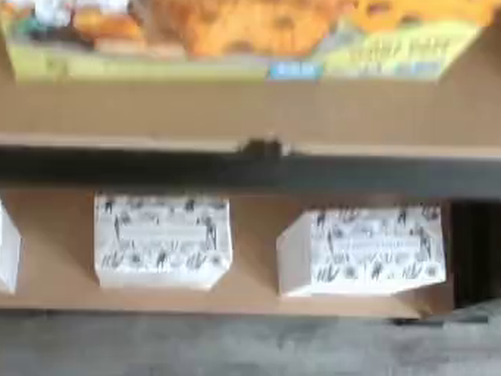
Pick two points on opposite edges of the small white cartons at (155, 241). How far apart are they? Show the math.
Actual span ≈ 12.4 cm
Endpoints: (94, 241), (232, 243)
Apparent span = √((232 - 94)² + (243 - 241)²) = 138 px
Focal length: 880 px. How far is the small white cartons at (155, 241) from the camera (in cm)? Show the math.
Depth = focal length × actual span / apparent span = 880 × 12.4 / 138 = 79.1 cm
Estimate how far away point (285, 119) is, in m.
0.31
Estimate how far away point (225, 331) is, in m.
1.03
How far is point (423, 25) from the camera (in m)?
0.27
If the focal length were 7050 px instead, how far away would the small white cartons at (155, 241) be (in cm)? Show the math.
Depth = focal length × actual span / apparent span = 7050 × 12.4 / 138 = 633.5 cm
